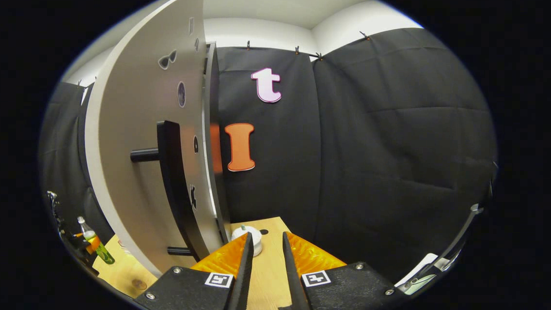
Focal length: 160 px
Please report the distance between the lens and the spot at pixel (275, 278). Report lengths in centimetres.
Roughly 41.6 centimetres from the viewpoint.
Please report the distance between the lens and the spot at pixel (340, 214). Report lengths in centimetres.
Roughly 84.0 centimetres from the viewpoint.
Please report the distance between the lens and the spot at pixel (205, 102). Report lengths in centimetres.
Roughly 35.5 centimetres from the viewpoint.
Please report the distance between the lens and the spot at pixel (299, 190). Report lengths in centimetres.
Roughly 95.2 centimetres from the viewpoint.
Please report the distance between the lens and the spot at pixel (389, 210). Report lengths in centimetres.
Roughly 56.3 centimetres from the viewpoint.
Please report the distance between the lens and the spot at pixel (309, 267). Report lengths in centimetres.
Roughly 7.3 centimetres from the viewpoint.
